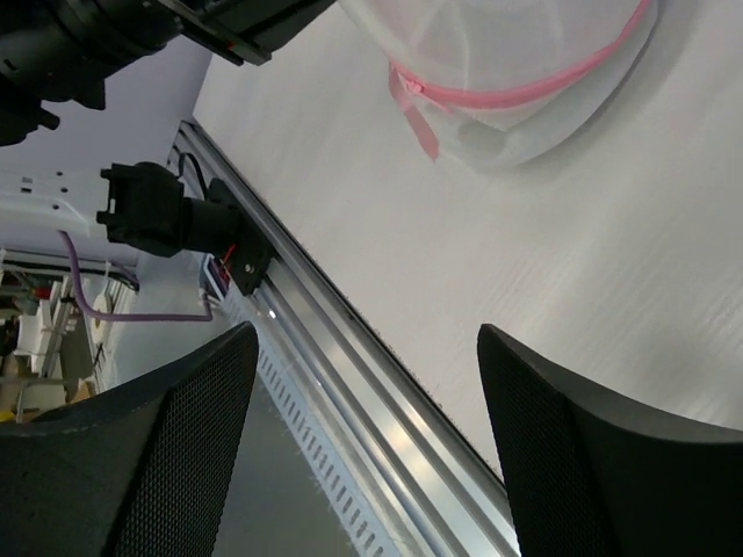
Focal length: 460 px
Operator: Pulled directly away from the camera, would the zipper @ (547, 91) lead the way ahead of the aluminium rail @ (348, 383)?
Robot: no
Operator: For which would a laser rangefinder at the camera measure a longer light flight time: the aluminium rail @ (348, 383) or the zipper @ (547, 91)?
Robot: the aluminium rail
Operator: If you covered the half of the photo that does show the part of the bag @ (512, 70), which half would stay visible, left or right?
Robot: left
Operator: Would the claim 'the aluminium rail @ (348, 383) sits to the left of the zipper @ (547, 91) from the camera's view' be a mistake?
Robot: no
